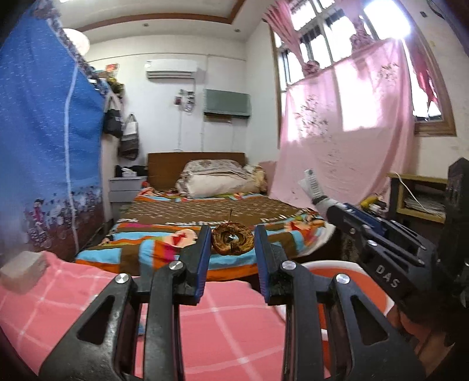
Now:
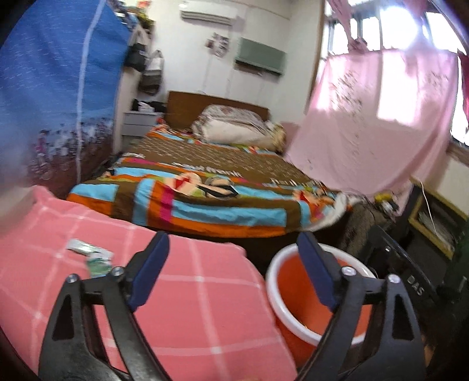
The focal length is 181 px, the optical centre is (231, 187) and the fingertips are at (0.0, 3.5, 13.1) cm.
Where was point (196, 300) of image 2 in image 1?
[216, 325]
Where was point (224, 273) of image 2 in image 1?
[235, 301]
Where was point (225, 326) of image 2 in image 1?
[246, 341]
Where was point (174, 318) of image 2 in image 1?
[200, 342]
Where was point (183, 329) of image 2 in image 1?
[210, 349]
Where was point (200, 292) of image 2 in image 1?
[218, 319]
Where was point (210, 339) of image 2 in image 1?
[235, 353]
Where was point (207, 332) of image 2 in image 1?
[231, 348]
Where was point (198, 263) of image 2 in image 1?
[211, 298]
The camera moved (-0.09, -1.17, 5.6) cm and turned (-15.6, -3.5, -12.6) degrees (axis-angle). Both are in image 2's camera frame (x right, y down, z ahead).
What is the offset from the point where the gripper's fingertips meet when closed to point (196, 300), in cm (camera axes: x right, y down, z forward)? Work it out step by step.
In image 1: (216, 325)
Lens distortion: too large to triangulate
Depth ≈ 18.3 cm
Right of the camera ≈ -4.2 cm
Down from the camera ≈ 13.6 cm
Offset = (right, down, depth) - fingertips = (-4.2, 13.6, 18.3) - (0.0, 3.5, 13.1) = (-4.2, 10.1, 5.2) cm
Would closing now pinch that exact spot? no
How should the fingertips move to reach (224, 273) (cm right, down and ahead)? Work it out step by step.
In image 1: (235, 301)
Lens distortion: too large to triangulate
Depth ≈ 24.6 cm
Right of the camera ≈ -1.0 cm
Down from the camera ≈ 12.7 cm
Offset = (right, down, depth) - fingertips = (-1.0, 12.7, 24.6) - (0.0, 3.5, 13.1) = (-1.0, 9.2, 11.5) cm
Would closing now pinch that exact spot? no
